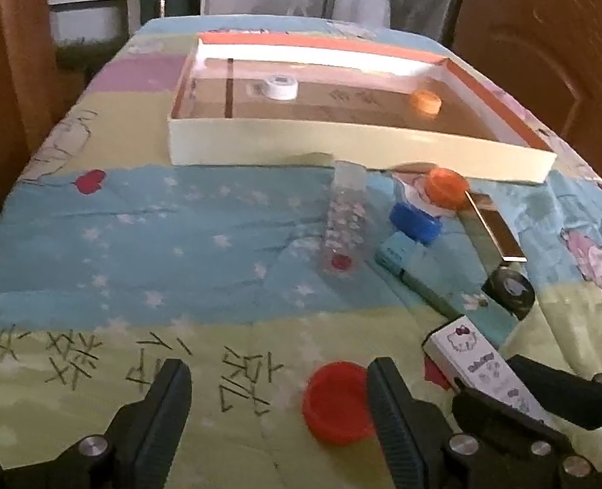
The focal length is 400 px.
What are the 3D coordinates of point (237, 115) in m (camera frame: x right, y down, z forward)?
(-0.048, -0.101, 0.298)

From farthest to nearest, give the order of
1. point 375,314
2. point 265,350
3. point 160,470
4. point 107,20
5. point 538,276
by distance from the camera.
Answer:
point 107,20
point 538,276
point 375,314
point 265,350
point 160,470

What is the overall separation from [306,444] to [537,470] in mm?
86

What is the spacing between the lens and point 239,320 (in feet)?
0.550

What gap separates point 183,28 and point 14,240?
0.487 meters

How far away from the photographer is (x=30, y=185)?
0.701 feet

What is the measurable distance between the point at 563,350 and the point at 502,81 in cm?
94.7

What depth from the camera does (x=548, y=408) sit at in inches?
5.40

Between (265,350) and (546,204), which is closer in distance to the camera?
(265,350)

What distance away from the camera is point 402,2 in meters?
1.585

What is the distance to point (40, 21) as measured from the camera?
227mm

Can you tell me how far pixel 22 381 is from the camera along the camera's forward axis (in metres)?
0.126

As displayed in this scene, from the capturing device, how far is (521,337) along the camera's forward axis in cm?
18.0

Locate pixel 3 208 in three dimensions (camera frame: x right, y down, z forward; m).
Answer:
(-0.183, -0.024, 0.198)

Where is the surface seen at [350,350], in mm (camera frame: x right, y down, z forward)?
(21, 45, 165)

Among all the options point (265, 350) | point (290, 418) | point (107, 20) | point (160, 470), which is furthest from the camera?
point (107, 20)

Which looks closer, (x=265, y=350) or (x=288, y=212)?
(x=265, y=350)

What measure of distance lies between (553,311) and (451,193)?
10.0 centimetres

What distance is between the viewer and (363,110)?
1.090ft

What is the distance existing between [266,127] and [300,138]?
0.90 inches

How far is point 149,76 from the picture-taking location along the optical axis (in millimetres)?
358

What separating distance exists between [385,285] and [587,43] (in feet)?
2.539
